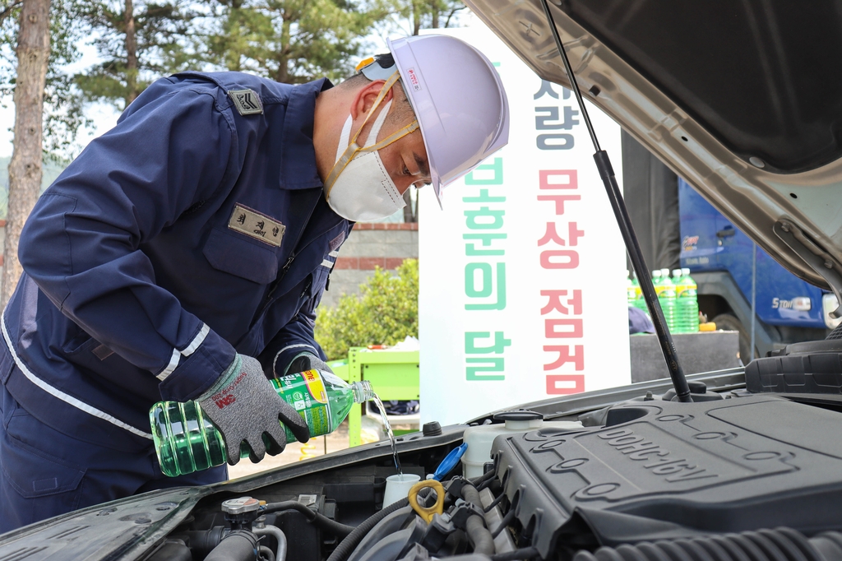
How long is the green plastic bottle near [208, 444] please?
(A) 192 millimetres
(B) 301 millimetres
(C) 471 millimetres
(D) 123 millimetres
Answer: B
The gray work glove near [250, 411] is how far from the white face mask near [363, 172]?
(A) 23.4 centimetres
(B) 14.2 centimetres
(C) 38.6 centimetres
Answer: C
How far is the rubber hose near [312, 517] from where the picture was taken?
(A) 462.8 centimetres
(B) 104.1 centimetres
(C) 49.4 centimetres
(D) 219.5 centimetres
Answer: B
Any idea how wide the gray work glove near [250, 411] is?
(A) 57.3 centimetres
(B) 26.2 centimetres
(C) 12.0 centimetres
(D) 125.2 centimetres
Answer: C
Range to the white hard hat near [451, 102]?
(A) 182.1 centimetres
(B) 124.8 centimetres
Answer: B
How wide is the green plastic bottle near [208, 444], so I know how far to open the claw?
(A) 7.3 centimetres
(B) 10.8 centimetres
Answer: B
